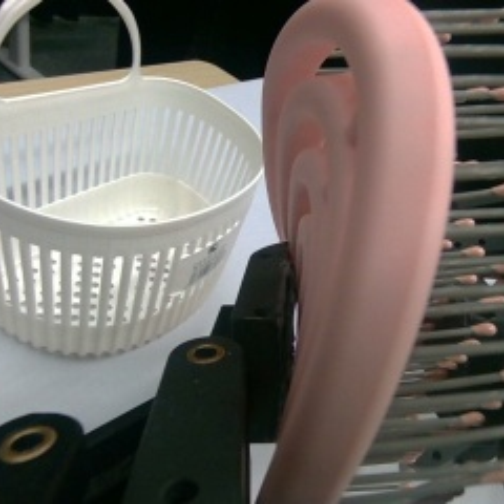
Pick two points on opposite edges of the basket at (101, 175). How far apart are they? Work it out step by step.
True span ≈ 16.1 cm
Opposite edges: (2, 327), (146, 78)
Span in the image = sqrt((146 - 2)^2 + (327 - 78)^2) = 288 px
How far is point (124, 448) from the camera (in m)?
0.067
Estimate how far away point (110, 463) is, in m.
0.065
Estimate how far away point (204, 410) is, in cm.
6.1
